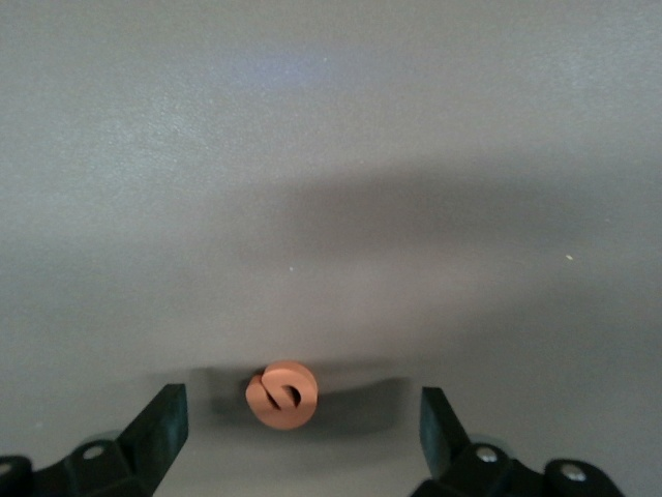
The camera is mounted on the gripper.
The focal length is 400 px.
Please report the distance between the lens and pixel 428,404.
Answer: 13.3 cm
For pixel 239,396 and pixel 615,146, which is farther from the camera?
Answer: pixel 239,396
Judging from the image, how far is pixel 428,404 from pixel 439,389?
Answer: 1.0 cm
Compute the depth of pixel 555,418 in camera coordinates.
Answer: 15.9 cm
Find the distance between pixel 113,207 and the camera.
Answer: 14.8 cm
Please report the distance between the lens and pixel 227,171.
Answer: 14.4 cm
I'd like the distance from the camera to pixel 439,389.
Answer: 14.1 cm
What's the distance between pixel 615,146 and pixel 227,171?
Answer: 13.7 cm
